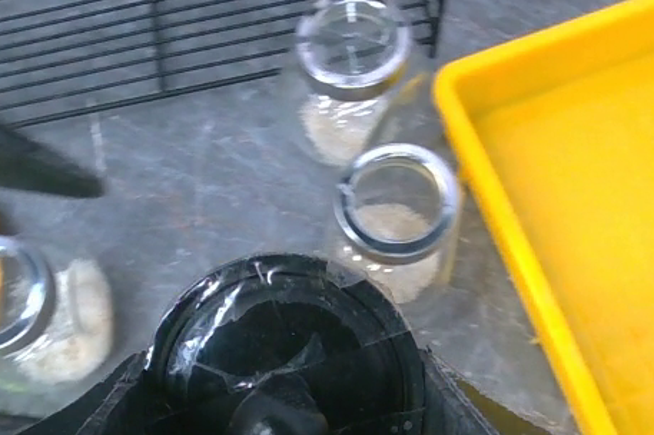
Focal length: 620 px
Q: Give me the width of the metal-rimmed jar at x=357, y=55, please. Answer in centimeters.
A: 7.0 centimeters.
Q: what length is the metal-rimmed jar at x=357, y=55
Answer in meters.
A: 0.110 meters.
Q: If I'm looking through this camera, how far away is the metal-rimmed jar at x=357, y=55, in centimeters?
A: 36.9 centimeters.
